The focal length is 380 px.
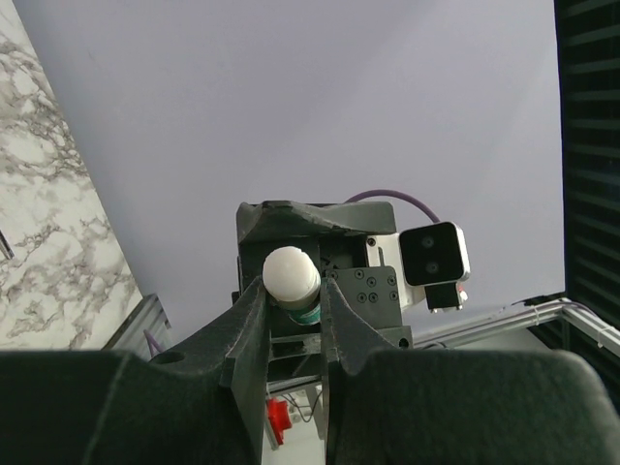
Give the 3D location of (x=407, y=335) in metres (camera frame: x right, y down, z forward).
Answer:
(0.057, 0.059, 0.229)

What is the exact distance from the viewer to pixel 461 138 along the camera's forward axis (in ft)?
2.541

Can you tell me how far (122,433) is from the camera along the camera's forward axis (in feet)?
0.139

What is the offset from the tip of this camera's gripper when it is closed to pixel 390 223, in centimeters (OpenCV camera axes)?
(5.7, -2.8, 10.0)

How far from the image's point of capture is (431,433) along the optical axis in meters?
0.030

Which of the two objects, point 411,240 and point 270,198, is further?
point 270,198

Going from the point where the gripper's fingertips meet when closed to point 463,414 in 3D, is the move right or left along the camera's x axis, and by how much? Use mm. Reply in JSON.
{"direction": "right", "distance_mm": 19}

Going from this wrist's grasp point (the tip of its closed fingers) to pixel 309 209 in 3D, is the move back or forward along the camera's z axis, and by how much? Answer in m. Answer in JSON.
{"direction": "forward", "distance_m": 0.027}

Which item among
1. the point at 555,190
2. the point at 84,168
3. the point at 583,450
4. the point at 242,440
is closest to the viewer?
the point at 583,450

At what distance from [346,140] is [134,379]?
0.765 metres

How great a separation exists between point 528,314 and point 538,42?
1.922 ft

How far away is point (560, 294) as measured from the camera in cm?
90.1

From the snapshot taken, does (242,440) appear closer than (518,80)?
Yes

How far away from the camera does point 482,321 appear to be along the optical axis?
0.905 m

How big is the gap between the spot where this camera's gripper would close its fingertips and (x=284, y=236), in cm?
6.9

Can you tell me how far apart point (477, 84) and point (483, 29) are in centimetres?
9.8

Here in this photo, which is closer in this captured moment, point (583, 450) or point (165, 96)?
point (583, 450)

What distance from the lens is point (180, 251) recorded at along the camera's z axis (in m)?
0.820

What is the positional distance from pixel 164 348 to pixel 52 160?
0.438m

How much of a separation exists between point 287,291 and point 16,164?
0.607m

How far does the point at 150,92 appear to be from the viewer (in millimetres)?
722

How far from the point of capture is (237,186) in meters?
0.788

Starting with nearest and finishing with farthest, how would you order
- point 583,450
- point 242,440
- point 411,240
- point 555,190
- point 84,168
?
point 583,450 < point 242,440 < point 411,240 < point 84,168 < point 555,190

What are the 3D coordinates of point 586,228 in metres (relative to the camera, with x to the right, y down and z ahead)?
(1.628, -0.054, 2.237)

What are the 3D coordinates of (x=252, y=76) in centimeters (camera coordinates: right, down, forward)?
(-11.7, -30.9, 72.6)

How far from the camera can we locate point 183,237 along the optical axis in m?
0.811

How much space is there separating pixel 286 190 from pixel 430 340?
1.615 feet
